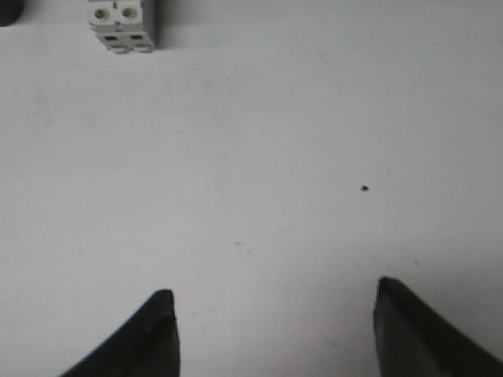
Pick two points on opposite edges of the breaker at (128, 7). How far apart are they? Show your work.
Actual span: about 4.6 cm
Endpoints: (89, 7), (155, 7)
Span in pixels = 155 - 89 = 66 px
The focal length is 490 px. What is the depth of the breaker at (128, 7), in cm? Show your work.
Depth = focal length * actual span / span in pixels = 490 * 4.6 / 66 = 34.2 cm
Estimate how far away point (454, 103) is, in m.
0.360
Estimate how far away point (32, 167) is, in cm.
34.8
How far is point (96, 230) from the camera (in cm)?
34.1
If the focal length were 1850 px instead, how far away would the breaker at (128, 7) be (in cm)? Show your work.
Depth = focal length * actual span / span in pixels = 1850 * 4.6 / 66 = 128.9 cm
